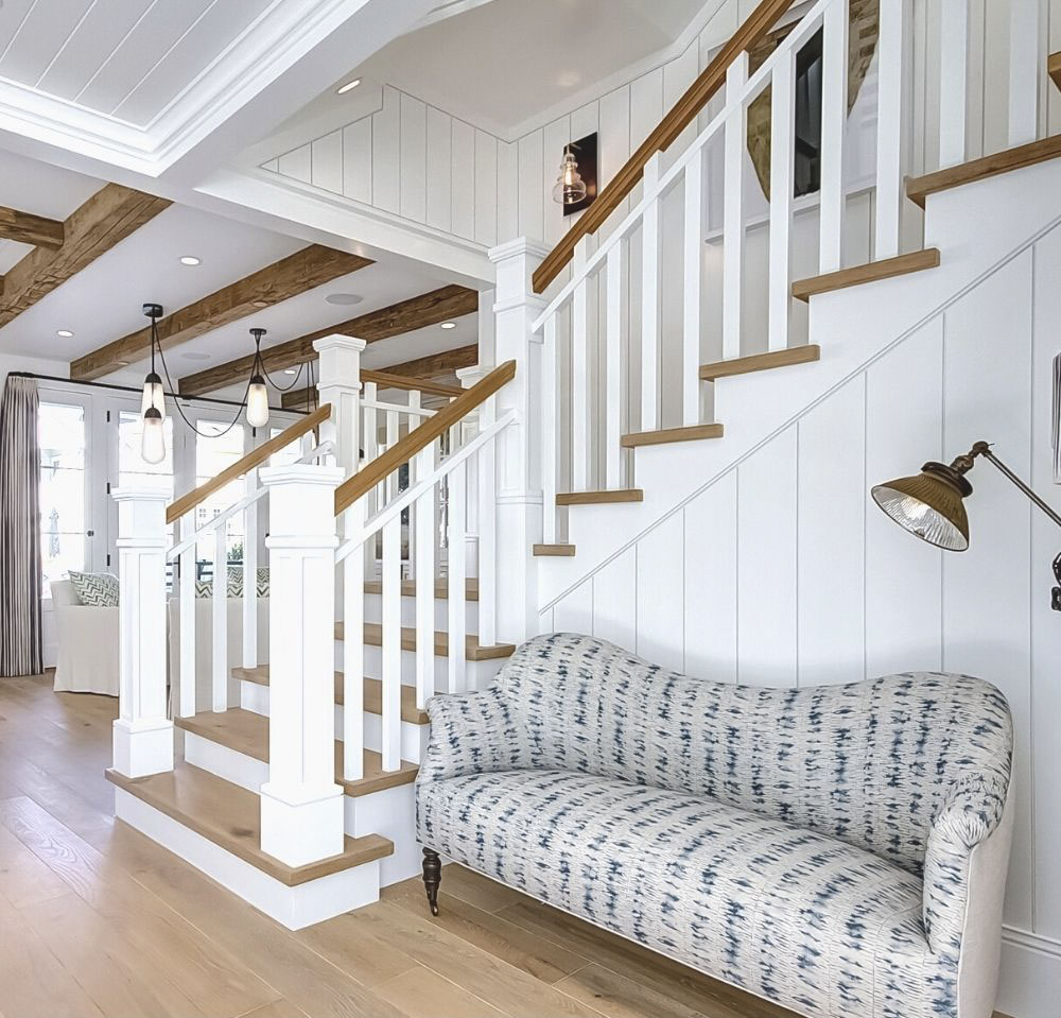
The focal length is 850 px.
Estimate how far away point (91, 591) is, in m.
6.102
